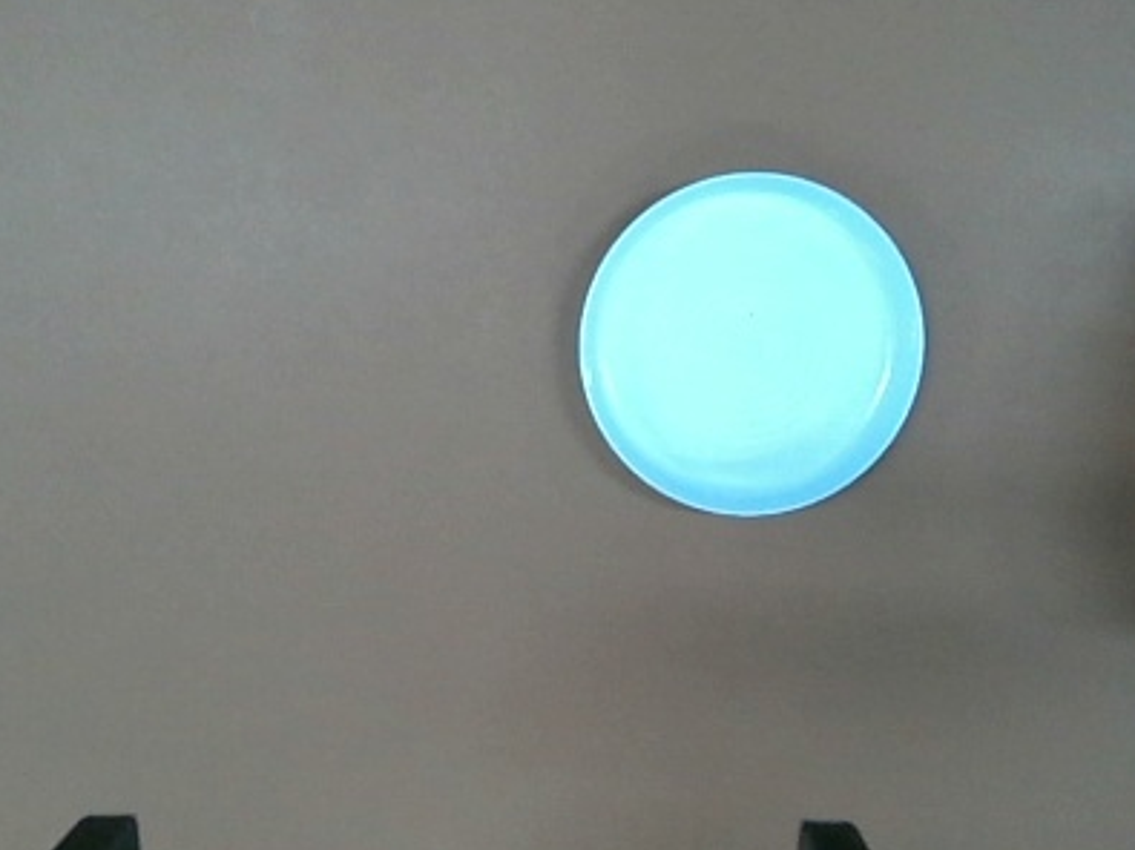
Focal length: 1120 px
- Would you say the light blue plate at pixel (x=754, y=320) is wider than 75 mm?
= Yes.
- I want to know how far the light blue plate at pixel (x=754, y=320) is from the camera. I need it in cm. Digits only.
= 61.7
